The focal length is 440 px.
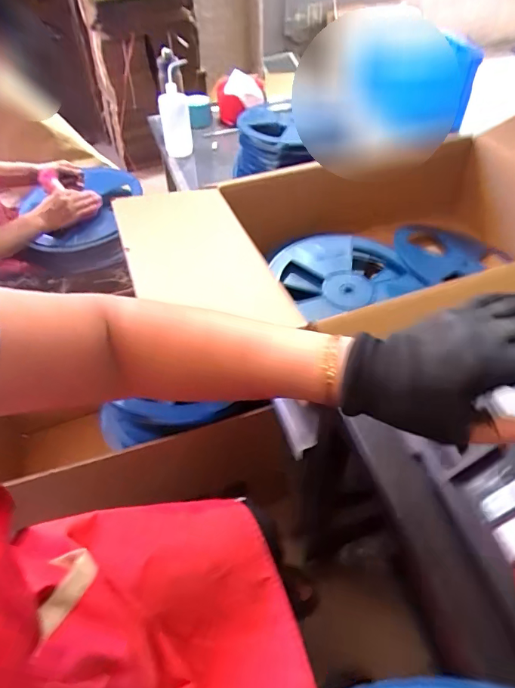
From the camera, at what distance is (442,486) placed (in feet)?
1.416

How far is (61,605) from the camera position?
423 mm

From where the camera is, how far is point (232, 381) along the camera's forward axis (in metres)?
0.345

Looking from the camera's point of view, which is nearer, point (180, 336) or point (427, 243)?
point (180, 336)

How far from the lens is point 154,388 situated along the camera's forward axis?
1.191ft

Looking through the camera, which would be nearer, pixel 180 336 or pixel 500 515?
pixel 180 336

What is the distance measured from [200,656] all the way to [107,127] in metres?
2.308

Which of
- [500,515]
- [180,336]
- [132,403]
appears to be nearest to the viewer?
[180,336]

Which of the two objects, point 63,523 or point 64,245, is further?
point 64,245

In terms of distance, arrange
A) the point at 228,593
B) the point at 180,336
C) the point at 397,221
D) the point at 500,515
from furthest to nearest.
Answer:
the point at 397,221
the point at 228,593
the point at 500,515
the point at 180,336

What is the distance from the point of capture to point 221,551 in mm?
554

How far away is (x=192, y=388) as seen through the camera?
0.356 m

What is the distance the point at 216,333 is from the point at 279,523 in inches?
30.80

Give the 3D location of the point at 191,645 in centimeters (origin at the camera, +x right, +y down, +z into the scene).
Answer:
(-7.6, 34.7, 51.2)

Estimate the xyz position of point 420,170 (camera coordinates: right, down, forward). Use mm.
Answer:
(376, -398, 1021)

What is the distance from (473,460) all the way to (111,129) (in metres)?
2.302

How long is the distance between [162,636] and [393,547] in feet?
1.980

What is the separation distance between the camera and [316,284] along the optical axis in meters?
0.897

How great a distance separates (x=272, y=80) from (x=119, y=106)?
2.951 feet

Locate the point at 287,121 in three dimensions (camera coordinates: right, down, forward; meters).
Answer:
(0.081, -0.607, 1.212)

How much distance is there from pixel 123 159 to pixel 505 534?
7.664ft

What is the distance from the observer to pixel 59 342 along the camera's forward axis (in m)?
0.331

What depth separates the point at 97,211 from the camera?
3.628ft
